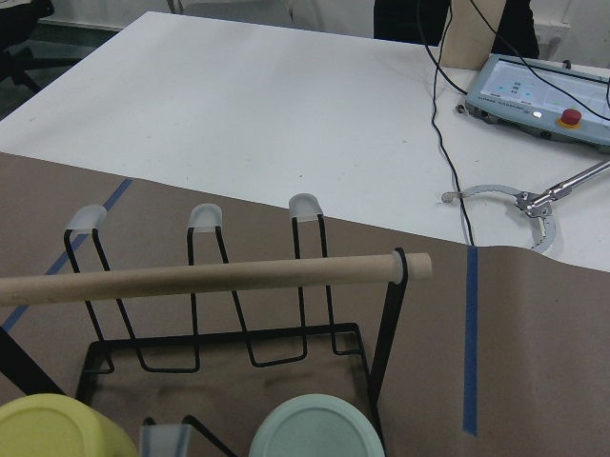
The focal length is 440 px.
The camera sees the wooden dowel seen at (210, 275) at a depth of 22 centimetres.
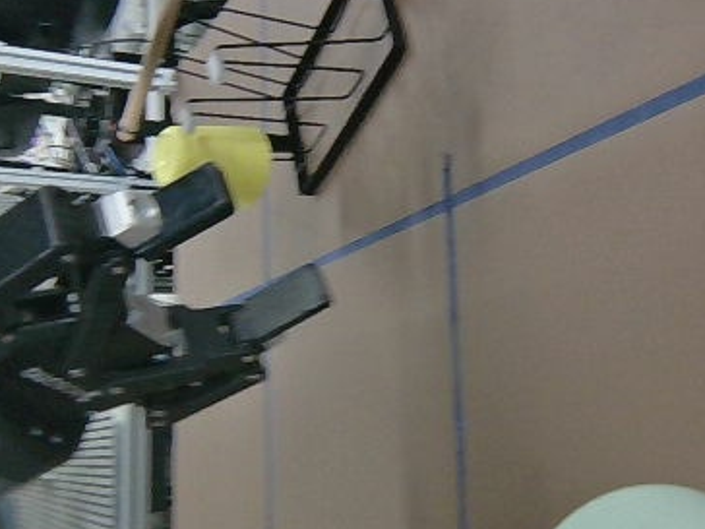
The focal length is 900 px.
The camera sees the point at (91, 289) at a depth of 42 centimetres.
